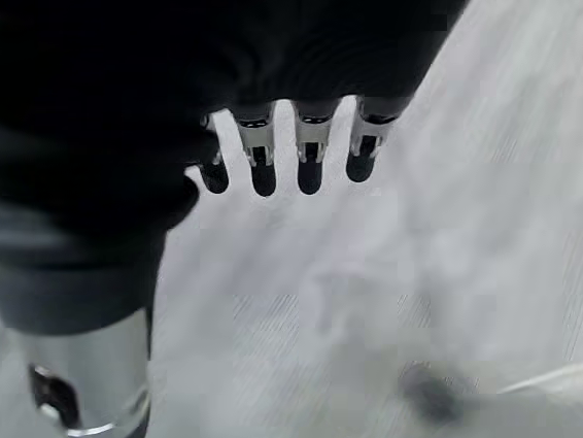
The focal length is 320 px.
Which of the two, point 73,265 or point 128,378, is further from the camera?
point 128,378

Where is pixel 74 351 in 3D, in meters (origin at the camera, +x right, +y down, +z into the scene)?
(-0.044, 0.027, 0.064)

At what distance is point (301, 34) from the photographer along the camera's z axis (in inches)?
2.13

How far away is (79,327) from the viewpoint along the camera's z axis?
0.203ft

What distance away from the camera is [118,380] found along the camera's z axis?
0.074 m

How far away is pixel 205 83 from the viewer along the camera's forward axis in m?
0.051

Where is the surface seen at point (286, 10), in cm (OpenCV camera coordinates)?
(-0.1, -3.1, 4.9)

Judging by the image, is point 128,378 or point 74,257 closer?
point 74,257

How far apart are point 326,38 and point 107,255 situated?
0.054 m

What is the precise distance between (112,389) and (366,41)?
9.2 centimetres

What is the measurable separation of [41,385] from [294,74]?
8.3cm

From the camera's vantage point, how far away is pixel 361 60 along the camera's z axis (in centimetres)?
6.4

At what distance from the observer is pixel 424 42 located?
6.6cm

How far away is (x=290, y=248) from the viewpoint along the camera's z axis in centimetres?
51.9

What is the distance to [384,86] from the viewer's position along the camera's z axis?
0.075m

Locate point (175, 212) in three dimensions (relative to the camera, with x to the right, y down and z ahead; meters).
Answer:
(-0.022, -0.001, 0.062)

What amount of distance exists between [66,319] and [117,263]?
0.050 ft

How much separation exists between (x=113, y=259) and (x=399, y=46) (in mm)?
67

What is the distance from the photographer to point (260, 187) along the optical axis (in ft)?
0.778

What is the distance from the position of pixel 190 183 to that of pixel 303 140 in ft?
0.296
